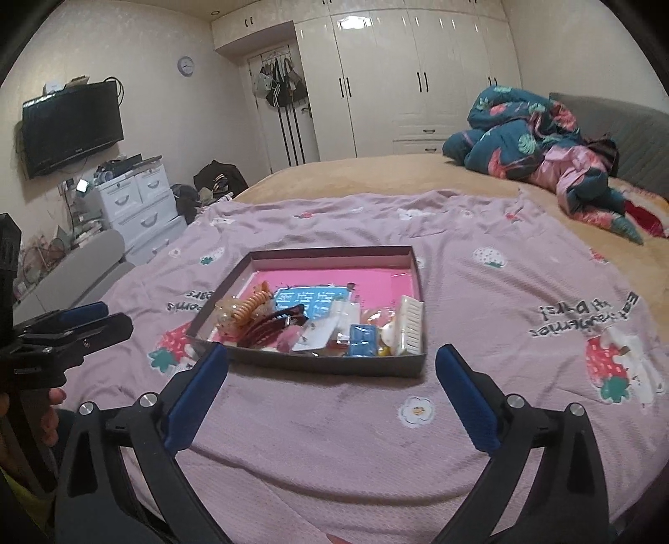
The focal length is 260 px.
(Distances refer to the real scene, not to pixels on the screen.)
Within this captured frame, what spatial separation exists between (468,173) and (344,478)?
49.62 inches

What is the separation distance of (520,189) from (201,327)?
35.86 inches

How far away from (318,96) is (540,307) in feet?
9.040

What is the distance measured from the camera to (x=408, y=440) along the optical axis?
18.8 centimetres

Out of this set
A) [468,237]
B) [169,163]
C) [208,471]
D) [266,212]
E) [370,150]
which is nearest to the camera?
[208,471]

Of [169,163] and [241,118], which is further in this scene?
[241,118]

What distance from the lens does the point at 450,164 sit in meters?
1.228

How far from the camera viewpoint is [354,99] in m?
2.173

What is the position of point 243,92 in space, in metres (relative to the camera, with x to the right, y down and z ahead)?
(-1.190, -2.453, 2.656)

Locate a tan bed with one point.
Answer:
(376, 172)

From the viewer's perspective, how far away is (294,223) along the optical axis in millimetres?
622

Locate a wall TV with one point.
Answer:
[71, 126]

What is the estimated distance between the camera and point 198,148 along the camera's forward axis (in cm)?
207.8

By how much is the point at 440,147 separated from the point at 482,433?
2838 mm

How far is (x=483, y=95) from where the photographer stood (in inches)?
38.14

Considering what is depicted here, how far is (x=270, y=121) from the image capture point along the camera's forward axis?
2.915 meters

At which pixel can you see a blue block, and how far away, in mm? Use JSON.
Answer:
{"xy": [362, 340], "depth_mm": 262}

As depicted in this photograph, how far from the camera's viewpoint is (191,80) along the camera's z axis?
68.85 inches

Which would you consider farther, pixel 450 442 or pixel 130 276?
pixel 130 276

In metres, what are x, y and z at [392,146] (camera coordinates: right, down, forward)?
(0.635, -1.349, 2.393)

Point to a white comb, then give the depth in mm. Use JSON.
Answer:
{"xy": [412, 324], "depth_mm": 260}

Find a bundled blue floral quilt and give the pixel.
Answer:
[535,138]
